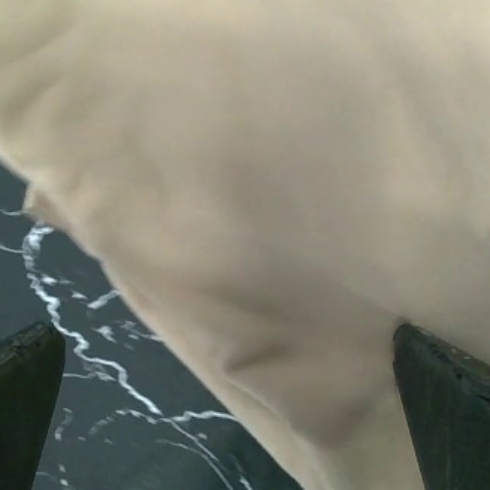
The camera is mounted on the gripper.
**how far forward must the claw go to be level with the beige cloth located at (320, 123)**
2.8 cm

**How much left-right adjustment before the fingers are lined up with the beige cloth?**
right 2.1 cm

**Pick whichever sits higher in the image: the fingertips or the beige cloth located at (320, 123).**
the beige cloth located at (320, 123)

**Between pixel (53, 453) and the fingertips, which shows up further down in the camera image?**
pixel (53, 453)

